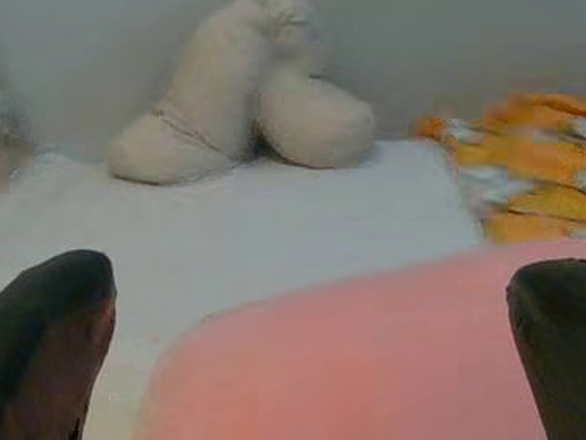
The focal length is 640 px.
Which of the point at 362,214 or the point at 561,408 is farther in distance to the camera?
the point at 362,214

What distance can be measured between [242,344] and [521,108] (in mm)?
985

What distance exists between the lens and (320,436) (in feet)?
0.98

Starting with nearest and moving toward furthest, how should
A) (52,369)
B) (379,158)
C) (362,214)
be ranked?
1. (52,369)
2. (362,214)
3. (379,158)

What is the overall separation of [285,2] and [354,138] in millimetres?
253

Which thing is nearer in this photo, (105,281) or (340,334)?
(105,281)

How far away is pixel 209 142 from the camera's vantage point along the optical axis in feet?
3.52

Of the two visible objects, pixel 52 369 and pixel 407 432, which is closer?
pixel 52 369

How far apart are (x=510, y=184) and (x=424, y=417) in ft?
2.16

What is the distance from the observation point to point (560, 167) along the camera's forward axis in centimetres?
93.4

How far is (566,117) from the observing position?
3.742 ft

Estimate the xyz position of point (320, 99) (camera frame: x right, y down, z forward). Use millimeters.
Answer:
(45, -198, 1062)

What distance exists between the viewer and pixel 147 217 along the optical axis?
35.92 inches

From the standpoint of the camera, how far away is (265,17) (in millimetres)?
1049

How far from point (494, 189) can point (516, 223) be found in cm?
11.8

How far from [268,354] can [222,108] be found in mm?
762

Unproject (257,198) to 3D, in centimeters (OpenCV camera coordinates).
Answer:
(-5.2, -3.0, 94.7)

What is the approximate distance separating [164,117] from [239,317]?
735mm

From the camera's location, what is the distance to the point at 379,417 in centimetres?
30.2

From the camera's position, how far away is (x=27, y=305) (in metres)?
0.08

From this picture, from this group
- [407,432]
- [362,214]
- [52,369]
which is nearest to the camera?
[52,369]

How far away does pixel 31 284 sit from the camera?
86 millimetres

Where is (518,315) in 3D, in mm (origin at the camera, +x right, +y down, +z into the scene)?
(36, 15, 104)
